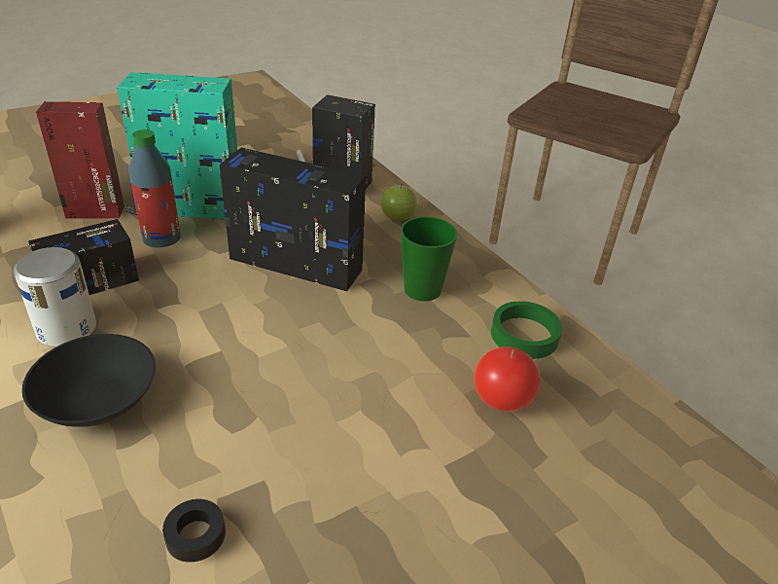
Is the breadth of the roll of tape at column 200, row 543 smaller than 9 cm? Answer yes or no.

yes

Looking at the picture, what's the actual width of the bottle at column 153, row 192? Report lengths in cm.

5.8 cm

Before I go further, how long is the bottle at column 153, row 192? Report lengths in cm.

18.1 cm

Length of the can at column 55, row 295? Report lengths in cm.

11.7 cm

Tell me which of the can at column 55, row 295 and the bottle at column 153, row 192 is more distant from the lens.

the bottle

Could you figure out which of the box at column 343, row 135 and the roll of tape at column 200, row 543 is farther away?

the box

